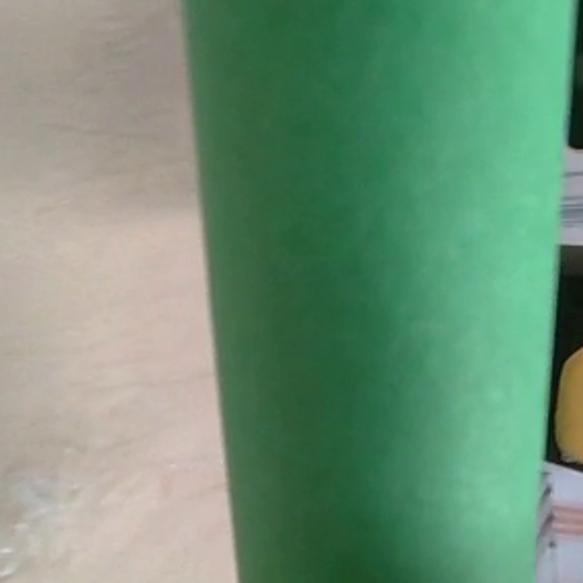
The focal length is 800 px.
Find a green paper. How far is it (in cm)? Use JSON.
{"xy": [377, 15], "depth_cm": 3.6}
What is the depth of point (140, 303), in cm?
27.5
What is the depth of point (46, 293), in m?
0.24
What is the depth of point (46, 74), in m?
0.24
